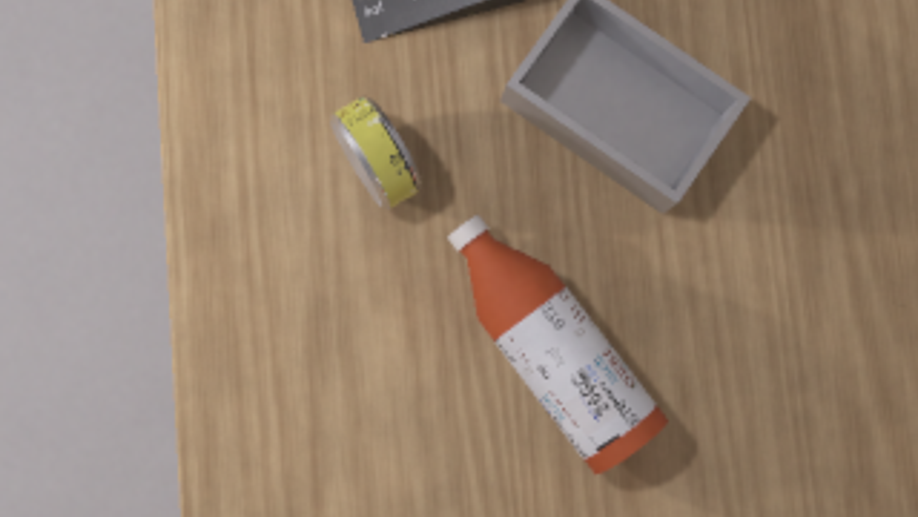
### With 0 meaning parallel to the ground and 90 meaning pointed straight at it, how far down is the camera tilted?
82 degrees.

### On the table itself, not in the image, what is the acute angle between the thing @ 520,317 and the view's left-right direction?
53 degrees.

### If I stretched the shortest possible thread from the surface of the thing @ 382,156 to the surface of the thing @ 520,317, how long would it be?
42 millimetres.

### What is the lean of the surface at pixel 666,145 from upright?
90 degrees.

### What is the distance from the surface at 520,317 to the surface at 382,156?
157 millimetres.

